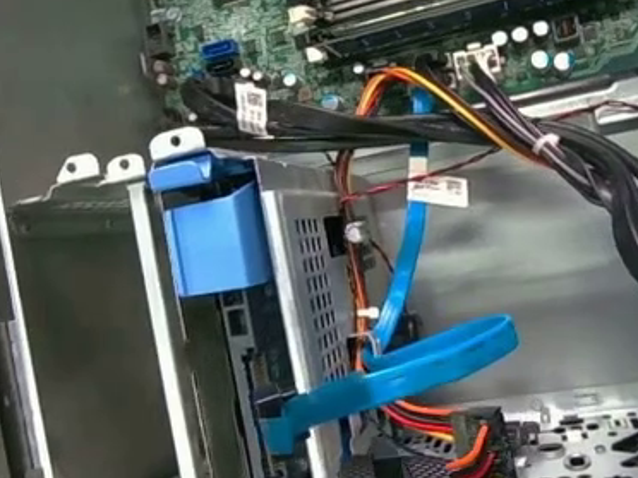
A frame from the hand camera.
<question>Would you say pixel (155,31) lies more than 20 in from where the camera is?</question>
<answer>no</answer>
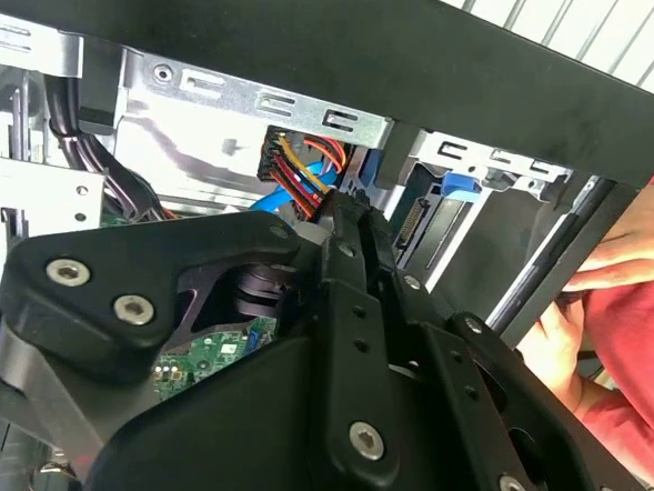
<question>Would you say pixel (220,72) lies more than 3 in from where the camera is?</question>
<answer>yes</answer>
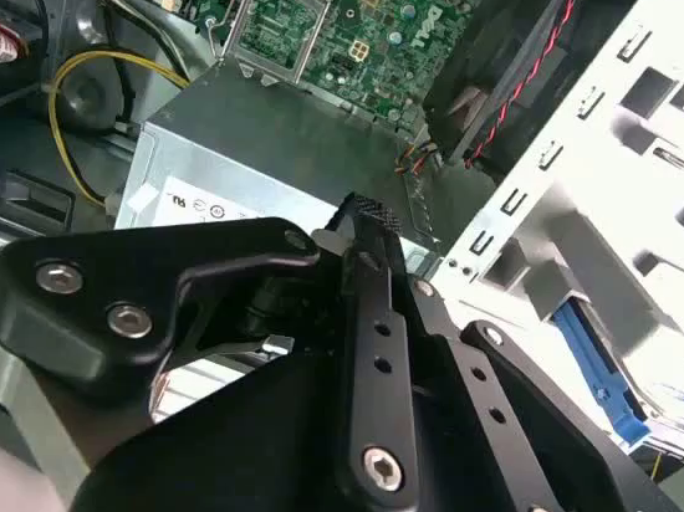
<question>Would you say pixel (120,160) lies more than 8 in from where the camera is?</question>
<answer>yes</answer>
